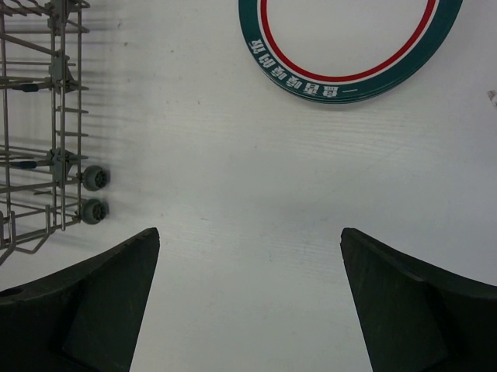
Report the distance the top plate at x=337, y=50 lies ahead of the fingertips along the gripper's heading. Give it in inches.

~9.3 in

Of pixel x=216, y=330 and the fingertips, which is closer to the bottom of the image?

pixel x=216, y=330

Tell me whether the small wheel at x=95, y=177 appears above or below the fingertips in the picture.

above

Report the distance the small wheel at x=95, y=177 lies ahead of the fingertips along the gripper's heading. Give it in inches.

~7.9 in

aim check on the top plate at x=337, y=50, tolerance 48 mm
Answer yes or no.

no

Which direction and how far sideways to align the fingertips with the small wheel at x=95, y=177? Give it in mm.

left by 206 mm

